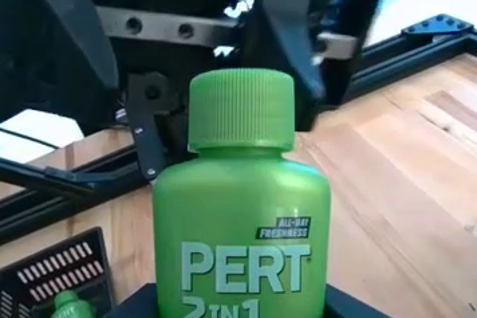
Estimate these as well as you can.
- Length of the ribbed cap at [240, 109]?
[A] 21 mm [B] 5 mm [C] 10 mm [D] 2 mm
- A
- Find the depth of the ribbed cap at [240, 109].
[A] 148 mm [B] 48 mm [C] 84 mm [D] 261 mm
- C
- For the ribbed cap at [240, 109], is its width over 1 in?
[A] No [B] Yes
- A
